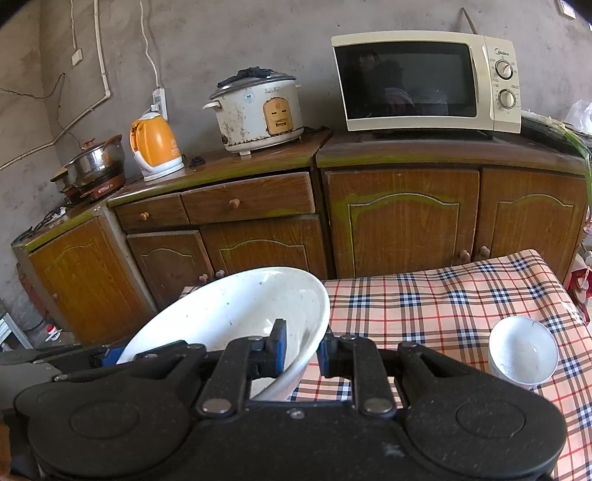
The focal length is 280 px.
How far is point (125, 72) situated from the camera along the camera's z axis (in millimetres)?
974

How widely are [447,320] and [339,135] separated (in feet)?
2.020

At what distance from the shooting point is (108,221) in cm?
84.8

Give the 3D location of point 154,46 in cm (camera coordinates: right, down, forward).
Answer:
(-67.7, -101.1, 88.4)

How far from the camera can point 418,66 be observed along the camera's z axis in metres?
0.466

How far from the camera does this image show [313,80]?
88.2 cm

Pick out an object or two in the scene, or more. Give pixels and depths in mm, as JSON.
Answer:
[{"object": "table", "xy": [444, 296], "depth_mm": 477}, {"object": "small white bowl", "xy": [524, 350], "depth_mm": 314}]

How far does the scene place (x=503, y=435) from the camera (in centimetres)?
3.7

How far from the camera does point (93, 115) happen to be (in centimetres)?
114.4

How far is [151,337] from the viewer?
16.9 cm

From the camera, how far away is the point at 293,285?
176 mm

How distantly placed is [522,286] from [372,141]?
0.490 meters

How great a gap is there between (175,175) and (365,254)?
2.043ft

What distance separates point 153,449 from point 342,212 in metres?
0.637

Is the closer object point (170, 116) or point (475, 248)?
point (475, 248)

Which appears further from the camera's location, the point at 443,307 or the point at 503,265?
the point at 503,265

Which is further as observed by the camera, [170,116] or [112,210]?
[170,116]

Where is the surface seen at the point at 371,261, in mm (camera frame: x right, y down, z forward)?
(190, 2, 693)
